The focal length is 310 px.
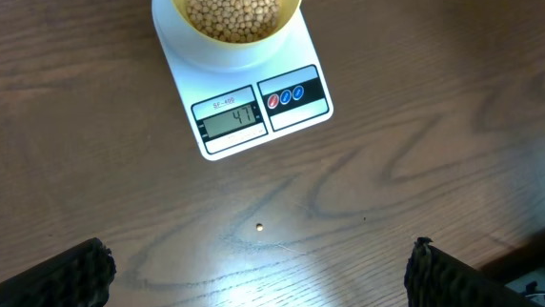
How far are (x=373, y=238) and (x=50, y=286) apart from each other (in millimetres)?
348

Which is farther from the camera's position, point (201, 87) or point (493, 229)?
point (493, 229)

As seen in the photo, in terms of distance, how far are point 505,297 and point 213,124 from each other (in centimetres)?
28.8

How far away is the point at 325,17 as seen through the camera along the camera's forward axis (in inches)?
14.39

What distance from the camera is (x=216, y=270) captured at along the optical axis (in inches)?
13.19

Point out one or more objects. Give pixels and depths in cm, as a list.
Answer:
- wooden table (432, 124): 38.1 cm

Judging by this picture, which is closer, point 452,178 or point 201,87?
point 201,87

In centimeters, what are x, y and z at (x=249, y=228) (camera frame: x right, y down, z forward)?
(-2.6, 8.3, 34.2)

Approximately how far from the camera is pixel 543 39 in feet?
1.343

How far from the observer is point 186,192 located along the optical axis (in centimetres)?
33.3

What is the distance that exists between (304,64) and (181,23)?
134 mm

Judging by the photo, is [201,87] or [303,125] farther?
[303,125]

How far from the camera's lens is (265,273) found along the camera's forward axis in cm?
34.3

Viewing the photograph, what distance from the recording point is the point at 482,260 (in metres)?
0.383

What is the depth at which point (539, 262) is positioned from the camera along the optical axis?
0.385 m

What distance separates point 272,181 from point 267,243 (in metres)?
0.069

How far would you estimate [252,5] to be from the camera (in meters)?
0.303

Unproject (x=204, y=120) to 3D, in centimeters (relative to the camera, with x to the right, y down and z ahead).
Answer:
(-7.1, -3.4, 32.1)
